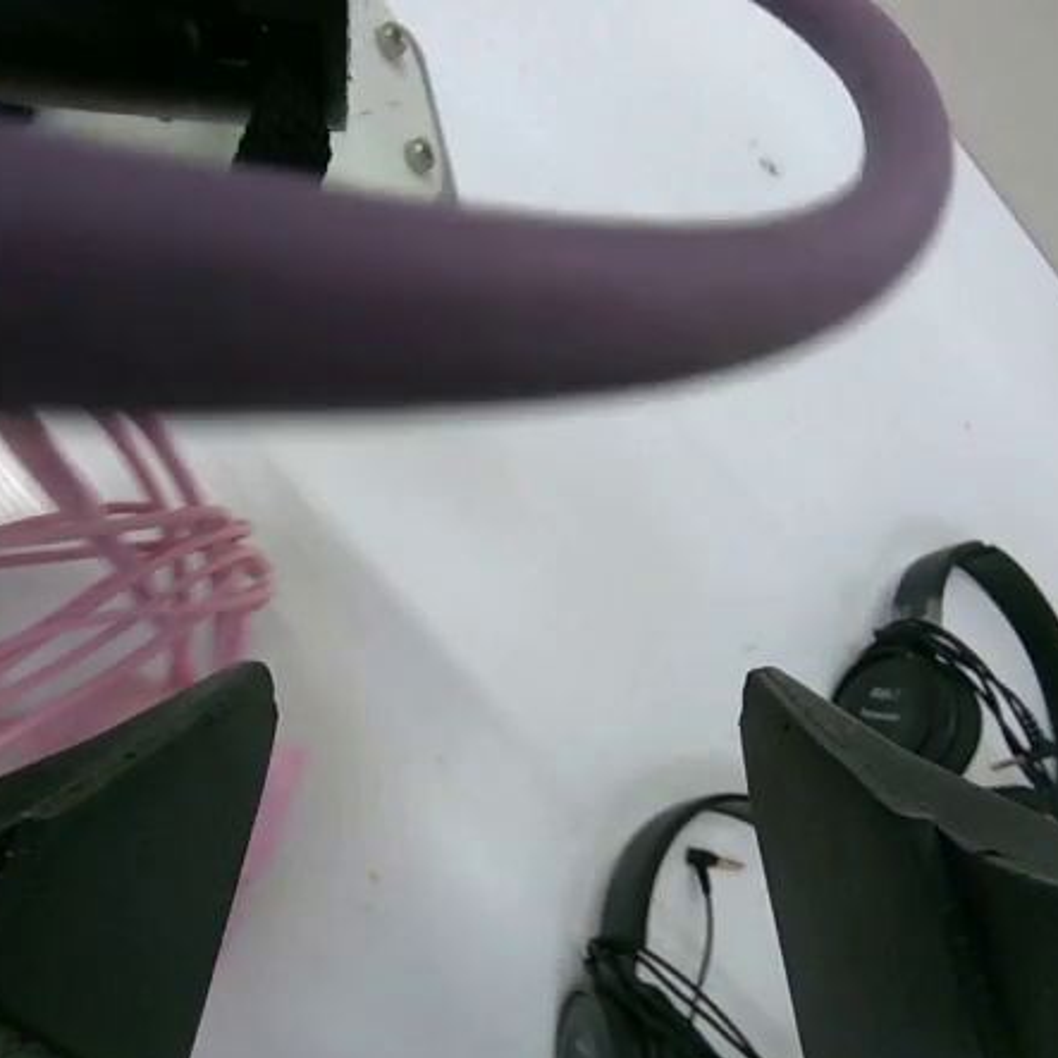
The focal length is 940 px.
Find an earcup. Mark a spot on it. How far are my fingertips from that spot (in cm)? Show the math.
Where the fingertips would meet: pixel (502, 687), depth ≈ 14.9 cm
Earcup: pixel (918, 703), depth ≈ 41.1 cm
Forward = object depth − fingertip depth = 41.1 − 14.9 = 26.2 cm
Right of the fingertips ≈ 17.2 cm
Down from the fingertips ≈ 4.1 cm
Total distance = √(forward² + right² + down²) = √(26.2² + 17.2² + 4.1²) = 31.6 cm
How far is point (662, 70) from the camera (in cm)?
49.6
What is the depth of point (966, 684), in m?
0.416
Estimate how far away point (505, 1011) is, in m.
0.368
